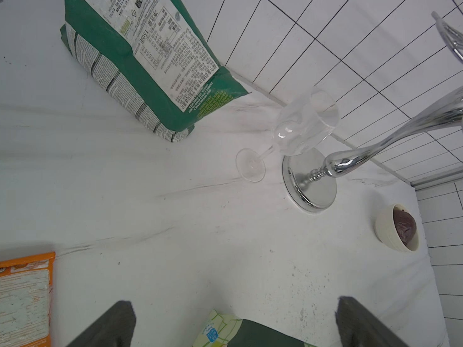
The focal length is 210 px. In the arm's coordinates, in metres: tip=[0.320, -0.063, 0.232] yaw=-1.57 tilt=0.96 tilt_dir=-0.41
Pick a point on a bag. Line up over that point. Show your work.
Bag: at (136, 42)
Where the gripper would land: (143, 289)
Gap right in the image ≈ -0.061 m
Gap up in the image ≈ 0.261 m
Image right, in the arm's axes = (cos(yaw), sin(yaw)) = (cos(-1.57), sin(-1.57)) = (0.001, -1.000)
Image up, in the arm's axes = (-sin(yaw), cos(yaw)) = (1.000, 0.001)
Move = gap right × image right + gap up × image up = -0.061 × (0.001, -1.000) + 0.261 × (1.000, 0.001) = (0.261, 0.061) m
Target = tip + move = (0.320, -0.063) + (0.261, 0.061) = (0.581, -0.002) m
Distance to move = √(0.261² + 0.061²) = 0.268 m
Lined up before moving (within 0.02 m)? 0.268 ≥ 0.02, so no
